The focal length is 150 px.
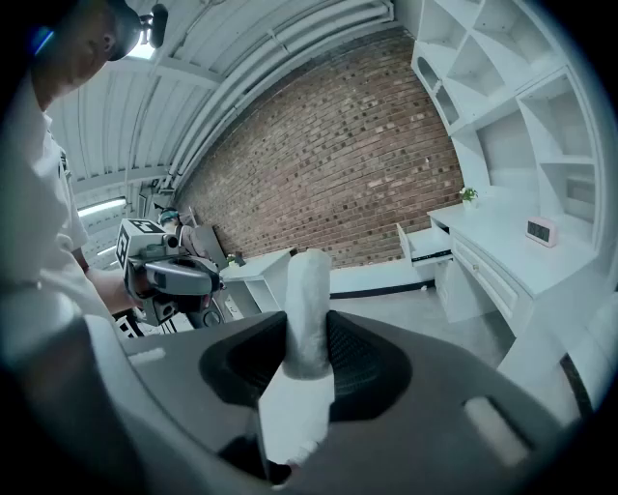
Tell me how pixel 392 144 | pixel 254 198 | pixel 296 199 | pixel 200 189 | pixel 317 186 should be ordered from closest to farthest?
pixel 392 144
pixel 317 186
pixel 296 199
pixel 254 198
pixel 200 189

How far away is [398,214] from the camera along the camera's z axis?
1.14m

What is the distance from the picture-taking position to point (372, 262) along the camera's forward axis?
4.580ft

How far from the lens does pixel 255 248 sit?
2009mm

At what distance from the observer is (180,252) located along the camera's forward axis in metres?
0.20

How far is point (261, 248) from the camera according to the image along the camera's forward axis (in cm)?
196.0

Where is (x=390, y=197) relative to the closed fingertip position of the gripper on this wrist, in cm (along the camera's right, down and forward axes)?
(69.8, -44.5, 101.9)

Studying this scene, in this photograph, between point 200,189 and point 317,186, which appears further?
point 200,189

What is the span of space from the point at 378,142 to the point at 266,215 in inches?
54.59

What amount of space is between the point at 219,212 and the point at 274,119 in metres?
1.57

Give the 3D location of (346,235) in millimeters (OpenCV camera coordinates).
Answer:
(359, -80, 1410)

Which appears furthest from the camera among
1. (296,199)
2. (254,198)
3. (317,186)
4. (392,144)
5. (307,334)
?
(254,198)

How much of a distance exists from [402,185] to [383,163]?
0.767 ft

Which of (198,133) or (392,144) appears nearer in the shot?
(392,144)

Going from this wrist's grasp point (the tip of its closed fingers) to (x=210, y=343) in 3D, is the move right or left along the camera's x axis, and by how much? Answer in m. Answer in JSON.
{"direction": "left", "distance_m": 0.037}

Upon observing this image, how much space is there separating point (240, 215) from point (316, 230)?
112.3cm

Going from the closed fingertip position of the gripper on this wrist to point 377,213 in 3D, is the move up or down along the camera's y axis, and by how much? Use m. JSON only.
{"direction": "up", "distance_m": 0.323}

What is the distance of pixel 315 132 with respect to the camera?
1163mm

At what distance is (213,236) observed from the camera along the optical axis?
2.24m

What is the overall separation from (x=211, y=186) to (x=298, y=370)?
2618 mm

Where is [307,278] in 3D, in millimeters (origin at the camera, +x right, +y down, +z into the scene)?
(-2, 26, 104)

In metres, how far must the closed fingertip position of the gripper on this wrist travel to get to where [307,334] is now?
0.02

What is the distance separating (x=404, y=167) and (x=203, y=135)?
245.5 cm

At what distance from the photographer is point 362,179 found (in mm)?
1165

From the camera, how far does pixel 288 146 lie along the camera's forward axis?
1.31m

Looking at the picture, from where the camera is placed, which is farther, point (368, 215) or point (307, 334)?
point (368, 215)

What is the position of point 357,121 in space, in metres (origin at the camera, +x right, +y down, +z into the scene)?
(0.407, -1.038, 0.992)
